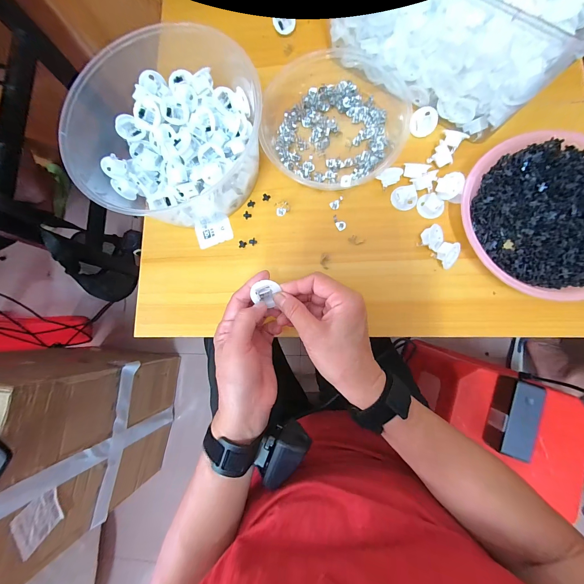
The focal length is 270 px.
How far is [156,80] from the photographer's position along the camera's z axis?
1.155 ft

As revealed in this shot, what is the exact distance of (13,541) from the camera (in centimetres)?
41.6

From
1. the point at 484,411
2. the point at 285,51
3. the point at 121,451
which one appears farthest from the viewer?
the point at 121,451

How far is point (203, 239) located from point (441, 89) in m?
0.348

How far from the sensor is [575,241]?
1.014 feet

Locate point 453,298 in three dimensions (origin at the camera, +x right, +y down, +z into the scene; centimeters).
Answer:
(20.2, 0.9, 34.0)

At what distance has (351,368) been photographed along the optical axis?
23.4 cm

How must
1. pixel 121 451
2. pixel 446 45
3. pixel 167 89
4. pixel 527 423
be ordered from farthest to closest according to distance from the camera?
pixel 121 451
pixel 527 423
pixel 167 89
pixel 446 45

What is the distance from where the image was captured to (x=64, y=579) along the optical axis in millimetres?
616

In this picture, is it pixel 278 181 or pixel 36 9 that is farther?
pixel 36 9

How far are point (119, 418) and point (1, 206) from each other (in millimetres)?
473

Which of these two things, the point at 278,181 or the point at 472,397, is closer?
the point at 278,181

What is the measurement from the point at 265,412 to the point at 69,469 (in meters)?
0.501

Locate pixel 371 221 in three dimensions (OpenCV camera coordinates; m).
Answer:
(0.104, -0.093, 0.356)

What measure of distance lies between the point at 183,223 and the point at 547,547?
47.4 cm

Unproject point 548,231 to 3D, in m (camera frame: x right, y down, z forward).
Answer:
(0.298, -0.070, 0.315)

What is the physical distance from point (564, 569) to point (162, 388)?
2.700ft

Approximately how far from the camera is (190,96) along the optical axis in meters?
0.348

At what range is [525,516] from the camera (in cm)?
22.0

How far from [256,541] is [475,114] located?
1.666ft

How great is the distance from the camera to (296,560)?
8.43 inches

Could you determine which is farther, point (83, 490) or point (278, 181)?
point (83, 490)

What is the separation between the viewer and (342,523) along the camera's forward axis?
23.5 centimetres
